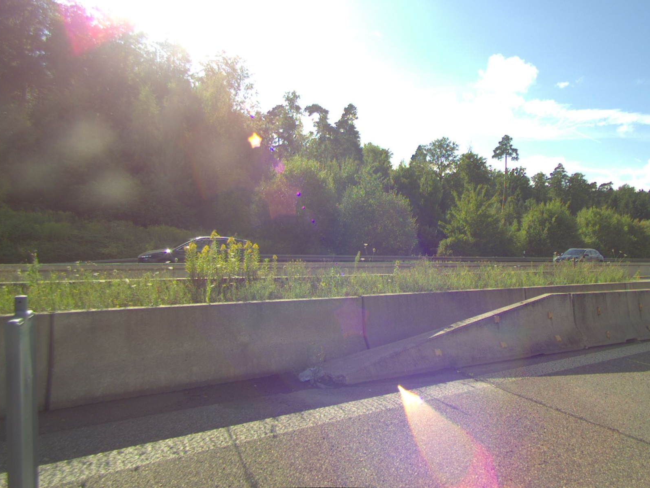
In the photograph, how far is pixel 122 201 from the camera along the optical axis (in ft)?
107

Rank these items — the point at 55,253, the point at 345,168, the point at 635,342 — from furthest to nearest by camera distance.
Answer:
the point at 345,168 > the point at 55,253 > the point at 635,342

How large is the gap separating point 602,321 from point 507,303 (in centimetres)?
214

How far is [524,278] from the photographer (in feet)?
25.5

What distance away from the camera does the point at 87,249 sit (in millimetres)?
22689

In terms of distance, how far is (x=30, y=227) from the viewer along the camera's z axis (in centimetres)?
2314

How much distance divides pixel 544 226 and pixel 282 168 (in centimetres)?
3042

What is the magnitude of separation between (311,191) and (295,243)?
3.77 metres

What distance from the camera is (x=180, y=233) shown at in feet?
96.5

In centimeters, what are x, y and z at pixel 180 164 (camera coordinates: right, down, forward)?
(-1572, -827, 4370)

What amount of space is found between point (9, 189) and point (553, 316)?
4434 centimetres

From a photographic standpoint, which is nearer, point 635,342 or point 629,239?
point 635,342

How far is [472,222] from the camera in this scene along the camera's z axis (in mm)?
38434

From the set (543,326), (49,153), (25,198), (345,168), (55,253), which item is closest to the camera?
(543,326)

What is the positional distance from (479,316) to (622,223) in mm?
57506

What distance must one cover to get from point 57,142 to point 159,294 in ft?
142

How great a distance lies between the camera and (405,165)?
64.5m

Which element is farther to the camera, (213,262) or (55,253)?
(55,253)

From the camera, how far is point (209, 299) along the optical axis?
16.5 ft

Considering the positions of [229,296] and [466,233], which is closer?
[229,296]

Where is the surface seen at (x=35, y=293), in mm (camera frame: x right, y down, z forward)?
(-2994, 492, 4167)

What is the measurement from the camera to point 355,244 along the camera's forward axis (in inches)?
1398

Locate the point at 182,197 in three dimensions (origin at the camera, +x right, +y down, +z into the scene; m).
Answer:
(-14.48, -4.52, 40.72)
